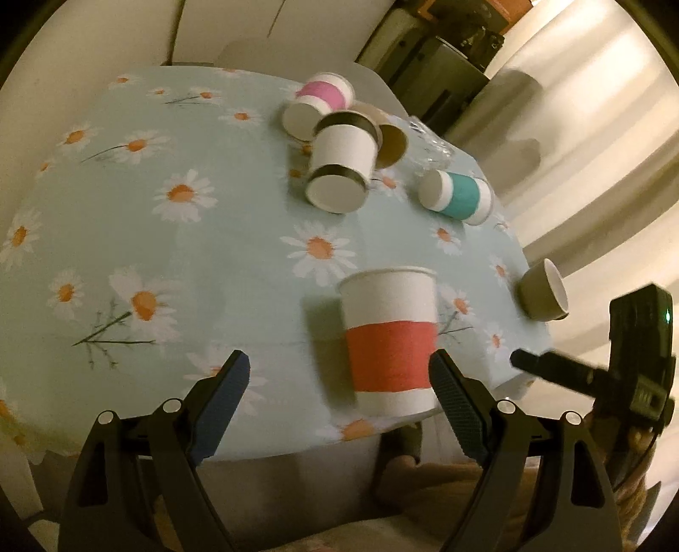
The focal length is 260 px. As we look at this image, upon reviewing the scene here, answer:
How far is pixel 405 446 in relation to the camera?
1.780 ft

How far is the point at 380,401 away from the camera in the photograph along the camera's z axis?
0.479 ft

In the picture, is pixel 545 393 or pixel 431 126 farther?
pixel 431 126

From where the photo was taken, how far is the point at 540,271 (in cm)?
31.7

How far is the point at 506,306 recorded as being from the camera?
32.6 cm

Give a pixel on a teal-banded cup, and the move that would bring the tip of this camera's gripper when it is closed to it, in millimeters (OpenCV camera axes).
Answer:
(458,198), offset (146, -142, 161)

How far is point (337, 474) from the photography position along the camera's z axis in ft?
1.639

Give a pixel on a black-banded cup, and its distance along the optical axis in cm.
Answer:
(342, 164), 20.3 cm

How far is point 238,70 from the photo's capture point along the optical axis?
0.297 m

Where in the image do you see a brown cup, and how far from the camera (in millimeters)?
[391,142], 277 millimeters

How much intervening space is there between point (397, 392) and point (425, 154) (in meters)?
0.304

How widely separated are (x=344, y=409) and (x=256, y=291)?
0.348ft

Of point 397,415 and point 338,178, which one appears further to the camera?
point 338,178

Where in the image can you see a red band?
[391,340]

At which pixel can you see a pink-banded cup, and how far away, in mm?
[318,106], 234 mm

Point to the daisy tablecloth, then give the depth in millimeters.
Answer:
(170,238), 165 millimeters

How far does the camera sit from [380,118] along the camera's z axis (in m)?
0.262

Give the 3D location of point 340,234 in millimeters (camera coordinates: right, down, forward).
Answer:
(-1, -46, 238)

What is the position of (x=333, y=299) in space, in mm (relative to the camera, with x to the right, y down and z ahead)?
(-6, 11, 207)

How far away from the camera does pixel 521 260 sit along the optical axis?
423 millimetres

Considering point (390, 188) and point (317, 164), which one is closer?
point (317, 164)

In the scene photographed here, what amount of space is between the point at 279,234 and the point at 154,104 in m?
0.255

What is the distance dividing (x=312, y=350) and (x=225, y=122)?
26.3 centimetres
